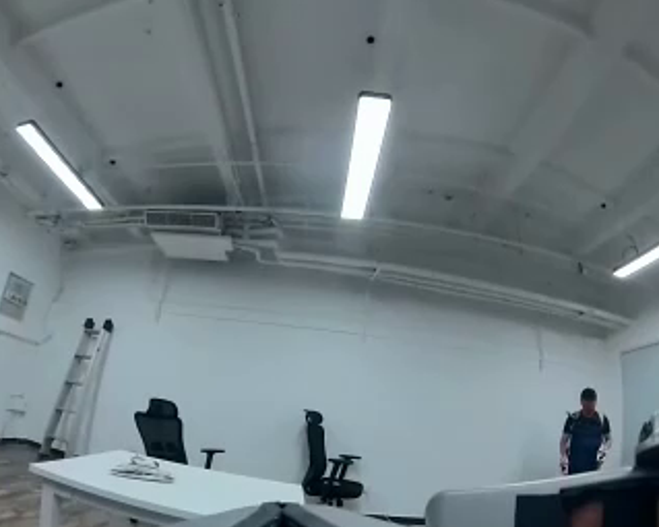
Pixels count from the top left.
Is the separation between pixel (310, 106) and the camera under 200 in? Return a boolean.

true

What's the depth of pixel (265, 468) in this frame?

Pixel (265, 468) has a depth from the camera of 271.7 cm.

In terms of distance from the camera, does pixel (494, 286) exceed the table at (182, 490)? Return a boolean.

true

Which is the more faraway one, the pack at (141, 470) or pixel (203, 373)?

Between the pack at (141, 470) and pixel (203, 373), the object deeper in the scene is pixel (203, 373).

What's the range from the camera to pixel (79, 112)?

The distance between the lens and pixel (79, 112) is 236.7 cm.

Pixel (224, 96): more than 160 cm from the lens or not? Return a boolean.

true

